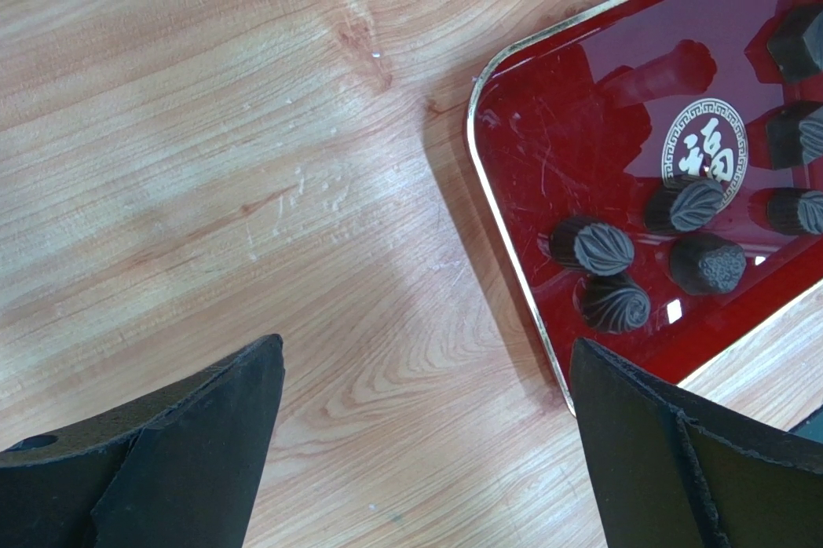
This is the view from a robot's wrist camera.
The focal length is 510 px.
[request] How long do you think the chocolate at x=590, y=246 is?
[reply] 3.6 centimeters
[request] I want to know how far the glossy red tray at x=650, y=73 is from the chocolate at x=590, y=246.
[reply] 8.2 centimeters
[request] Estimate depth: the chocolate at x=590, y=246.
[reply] 20.7 centimeters
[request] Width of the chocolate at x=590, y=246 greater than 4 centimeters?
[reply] No
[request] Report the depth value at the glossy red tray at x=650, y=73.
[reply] 21.9 centimeters
